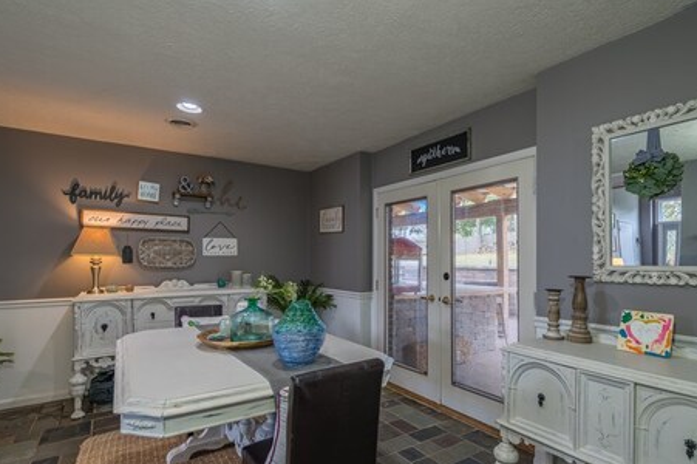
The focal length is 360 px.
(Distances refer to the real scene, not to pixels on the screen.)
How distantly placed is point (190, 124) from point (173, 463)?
2684mm

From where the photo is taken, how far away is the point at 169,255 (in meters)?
4.14

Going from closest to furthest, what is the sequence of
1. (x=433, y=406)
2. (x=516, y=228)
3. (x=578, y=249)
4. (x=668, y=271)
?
(x=668, y=271)
(x=578, y=249)
(x=516, y=228)
(x=433, y=406)

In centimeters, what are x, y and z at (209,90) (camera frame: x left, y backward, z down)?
(98, -273, -100)

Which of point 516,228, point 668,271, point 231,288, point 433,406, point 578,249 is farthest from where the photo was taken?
point 231,288

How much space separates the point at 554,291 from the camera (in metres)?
2.05

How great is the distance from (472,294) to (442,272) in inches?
13.5

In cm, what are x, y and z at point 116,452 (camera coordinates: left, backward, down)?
(160, -251, 154)

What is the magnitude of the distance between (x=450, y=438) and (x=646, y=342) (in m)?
1.56

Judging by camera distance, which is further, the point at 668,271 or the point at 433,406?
the point at 433,406

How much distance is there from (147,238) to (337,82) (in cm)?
280

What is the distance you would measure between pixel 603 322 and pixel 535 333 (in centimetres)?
48

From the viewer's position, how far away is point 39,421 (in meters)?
3.06

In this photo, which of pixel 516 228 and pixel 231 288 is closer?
pixel 516 228

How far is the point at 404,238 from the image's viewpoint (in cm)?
385

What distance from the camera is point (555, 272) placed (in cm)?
224

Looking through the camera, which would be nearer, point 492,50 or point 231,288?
point 492,50

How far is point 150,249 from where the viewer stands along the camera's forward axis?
4.06 m

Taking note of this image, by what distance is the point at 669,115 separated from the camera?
5.89 feet

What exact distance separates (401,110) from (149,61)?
5.92ft

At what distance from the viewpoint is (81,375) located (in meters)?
3.20

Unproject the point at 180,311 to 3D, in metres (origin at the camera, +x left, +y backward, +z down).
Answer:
(1.66, -3.65, 0.81)

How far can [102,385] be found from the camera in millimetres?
3306
